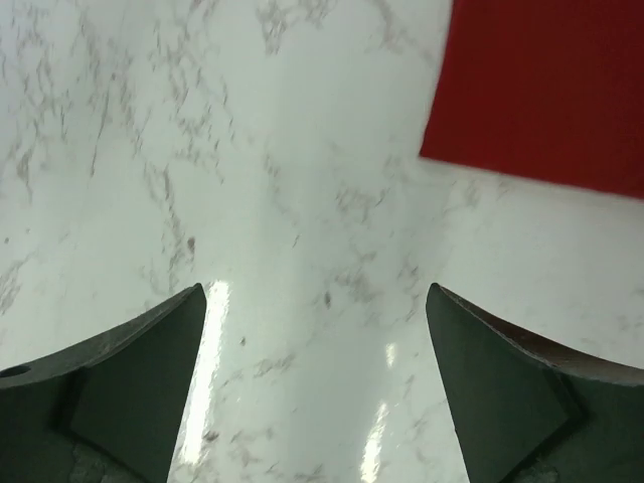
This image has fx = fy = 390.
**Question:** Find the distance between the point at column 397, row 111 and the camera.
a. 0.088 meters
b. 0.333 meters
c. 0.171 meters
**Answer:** b

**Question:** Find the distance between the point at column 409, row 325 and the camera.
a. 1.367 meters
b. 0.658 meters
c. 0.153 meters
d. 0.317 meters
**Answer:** d

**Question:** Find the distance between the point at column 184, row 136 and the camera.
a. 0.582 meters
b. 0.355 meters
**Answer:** b

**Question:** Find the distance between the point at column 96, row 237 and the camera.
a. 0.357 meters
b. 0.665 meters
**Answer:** a

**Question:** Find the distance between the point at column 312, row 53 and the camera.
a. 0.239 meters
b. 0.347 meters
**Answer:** b

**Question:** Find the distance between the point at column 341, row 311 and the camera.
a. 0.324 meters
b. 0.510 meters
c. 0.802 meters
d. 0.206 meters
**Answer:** a

